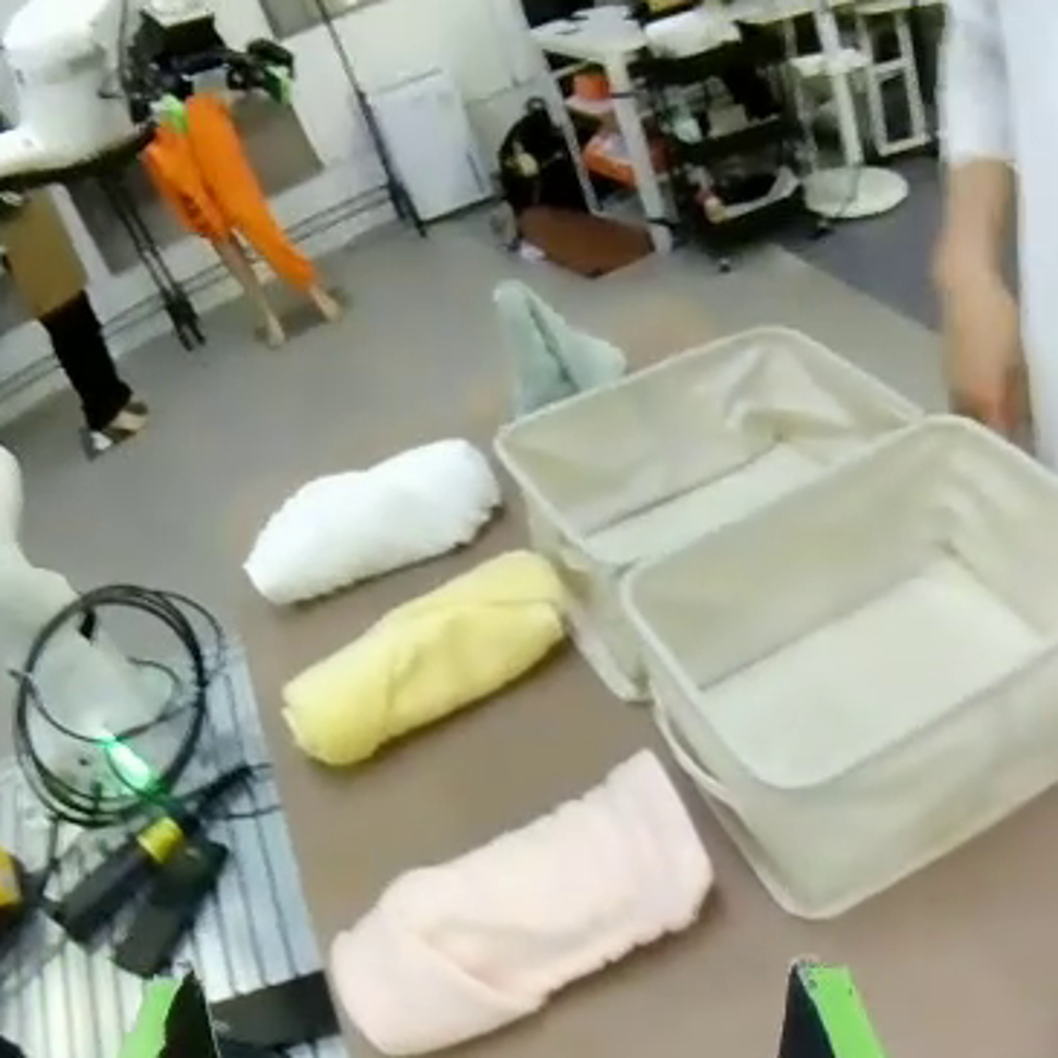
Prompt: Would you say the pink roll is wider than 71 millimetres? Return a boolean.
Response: true

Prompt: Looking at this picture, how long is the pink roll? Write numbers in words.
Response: two hundred thirty-six millimetres

